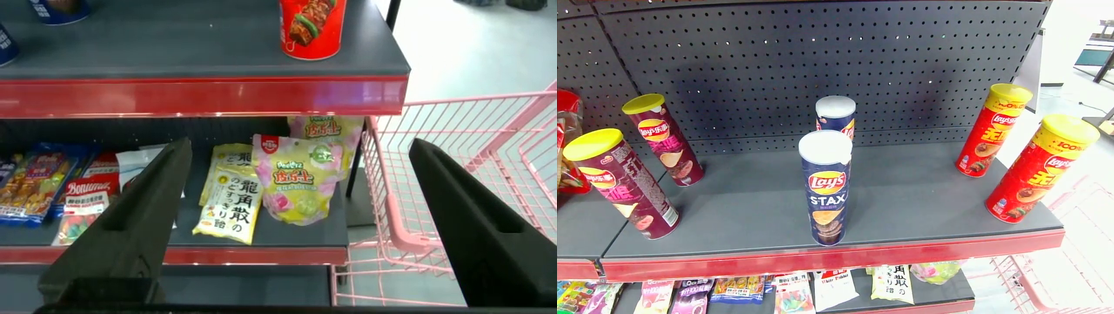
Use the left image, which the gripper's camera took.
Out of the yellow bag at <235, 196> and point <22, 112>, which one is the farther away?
yellow bag at <235, 196>
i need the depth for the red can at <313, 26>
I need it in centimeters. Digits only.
27.0
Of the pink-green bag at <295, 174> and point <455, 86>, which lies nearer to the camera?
pink-green bag at <295, 174>
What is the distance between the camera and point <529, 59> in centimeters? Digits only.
199.2
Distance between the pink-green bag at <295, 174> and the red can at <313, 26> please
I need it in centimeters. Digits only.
33.1
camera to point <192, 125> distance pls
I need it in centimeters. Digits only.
77.2
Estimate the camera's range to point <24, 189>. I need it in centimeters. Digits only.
66.5
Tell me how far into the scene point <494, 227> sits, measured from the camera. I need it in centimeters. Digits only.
7.8
